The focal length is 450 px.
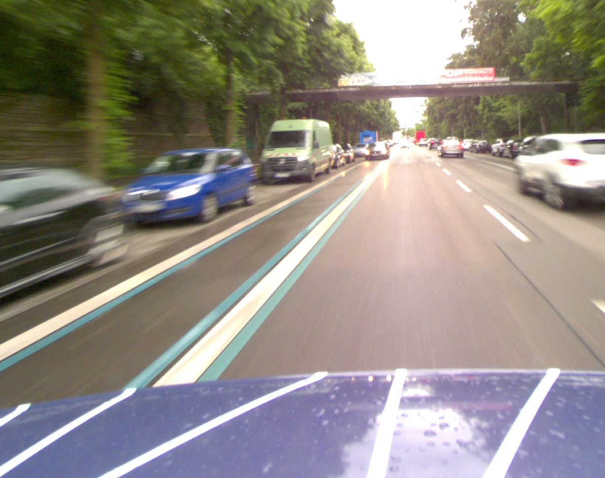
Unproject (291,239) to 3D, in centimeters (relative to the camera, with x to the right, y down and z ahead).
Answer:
(-10, -1, 831)

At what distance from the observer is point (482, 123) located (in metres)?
59.8

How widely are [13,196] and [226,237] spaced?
3815 millimetres

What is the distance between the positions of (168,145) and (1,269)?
21336 mm

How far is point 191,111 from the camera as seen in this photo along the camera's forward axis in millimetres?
24040

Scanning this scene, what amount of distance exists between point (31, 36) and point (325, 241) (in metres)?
8.42

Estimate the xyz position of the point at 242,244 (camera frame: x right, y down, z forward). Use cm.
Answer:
(-90, 5, 821)

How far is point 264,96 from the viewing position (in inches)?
1266

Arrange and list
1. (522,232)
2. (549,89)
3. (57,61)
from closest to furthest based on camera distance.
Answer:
(522,232) < (57,61) < (549,89)

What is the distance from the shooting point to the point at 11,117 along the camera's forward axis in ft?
54.0

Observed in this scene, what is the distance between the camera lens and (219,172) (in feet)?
33.1

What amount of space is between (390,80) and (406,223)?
23.4 m

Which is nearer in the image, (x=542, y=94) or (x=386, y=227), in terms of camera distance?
(x=386, y=227)

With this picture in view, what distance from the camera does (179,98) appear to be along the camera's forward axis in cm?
2299

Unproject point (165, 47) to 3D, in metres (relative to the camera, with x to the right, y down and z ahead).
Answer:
(-4.66, -6.64, 16.12)

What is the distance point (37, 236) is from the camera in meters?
5.58

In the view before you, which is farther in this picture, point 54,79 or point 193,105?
point 193,105

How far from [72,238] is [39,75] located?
17.5m

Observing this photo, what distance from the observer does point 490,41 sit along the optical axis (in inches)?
1209

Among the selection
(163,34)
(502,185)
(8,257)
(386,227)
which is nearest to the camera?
(8,257)

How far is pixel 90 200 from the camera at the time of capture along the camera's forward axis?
6.60 metres

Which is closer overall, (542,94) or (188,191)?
(188,191)

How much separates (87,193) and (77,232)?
2.68 feet
